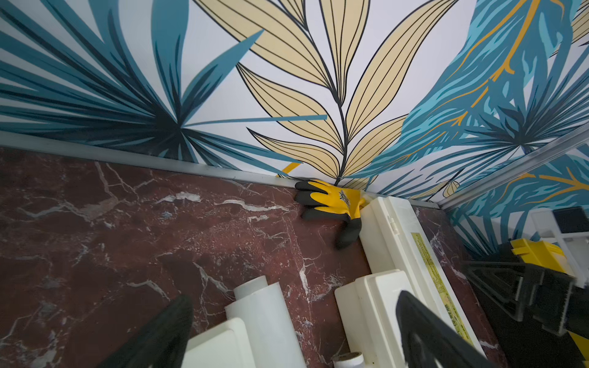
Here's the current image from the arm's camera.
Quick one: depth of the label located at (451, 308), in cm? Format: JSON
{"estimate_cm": 33.1}
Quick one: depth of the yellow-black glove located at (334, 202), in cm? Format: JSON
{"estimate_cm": 42.6}
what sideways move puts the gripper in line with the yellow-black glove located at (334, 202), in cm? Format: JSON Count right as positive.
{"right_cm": 8.5}
